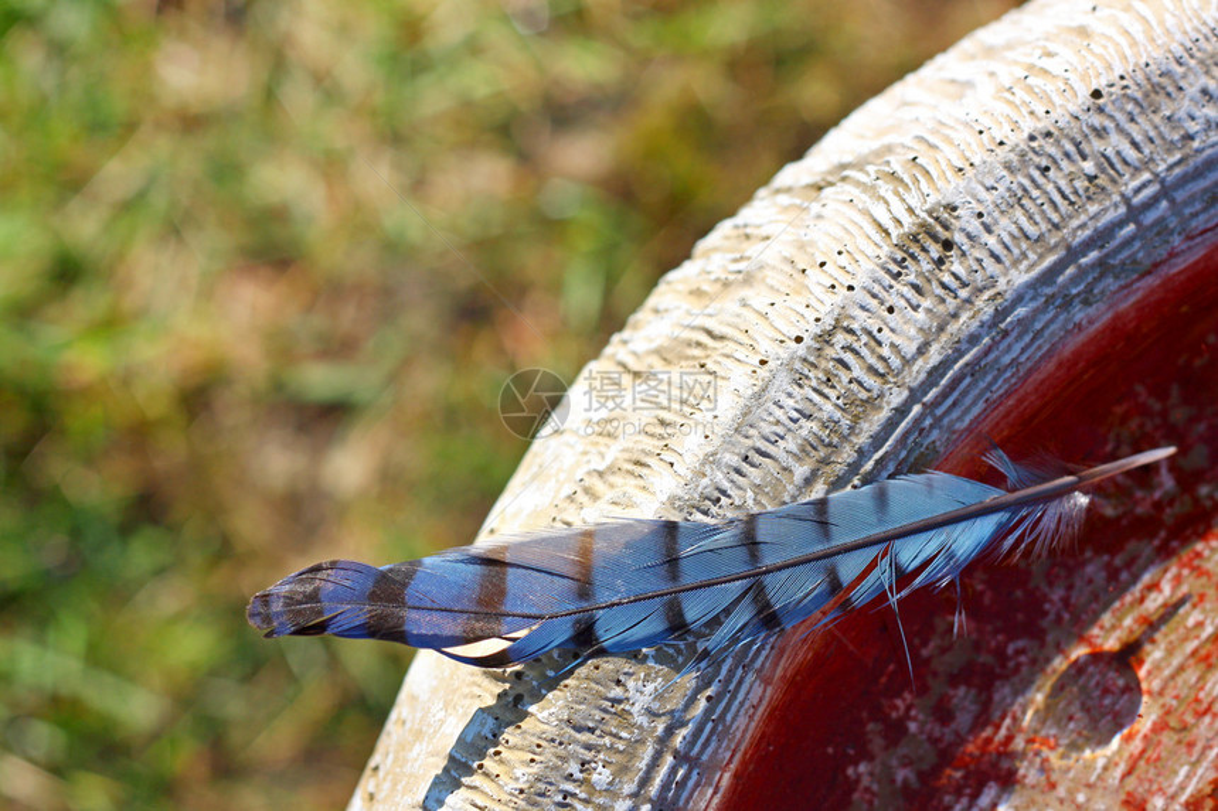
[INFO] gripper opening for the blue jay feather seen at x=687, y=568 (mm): 18
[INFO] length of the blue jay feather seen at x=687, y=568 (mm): 120
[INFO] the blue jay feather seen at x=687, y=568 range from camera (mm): 159
